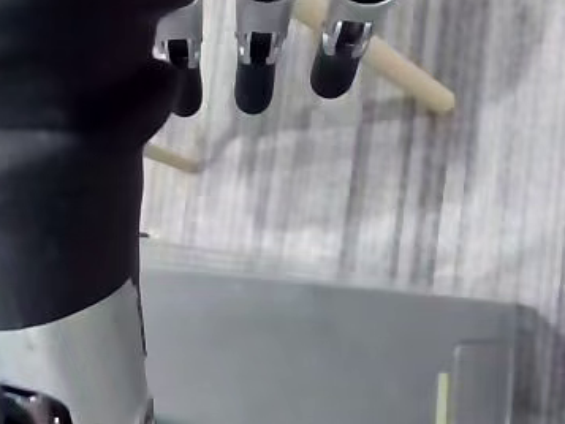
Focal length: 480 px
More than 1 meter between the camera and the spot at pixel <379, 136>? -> no
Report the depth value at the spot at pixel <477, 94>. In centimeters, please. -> Somewhere near 53.5 centimeters.
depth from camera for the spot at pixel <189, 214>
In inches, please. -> I'd say 32.6 inches.
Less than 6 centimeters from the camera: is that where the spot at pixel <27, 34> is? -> yes
